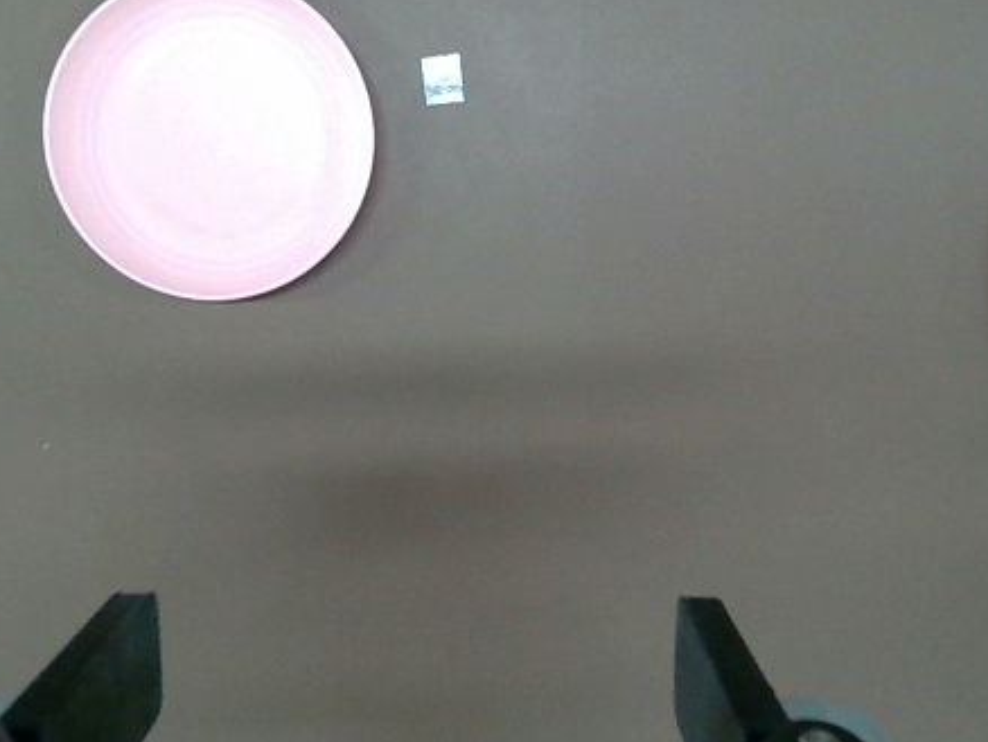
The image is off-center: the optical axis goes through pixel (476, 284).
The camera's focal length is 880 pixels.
Starting at the gripper's fingertips, how far do you go along each camera axis (x right, y down, z forward) to get to the small pale scrap? Answer in cm as x, y, z. (-1.2, -19.6, 38.4)
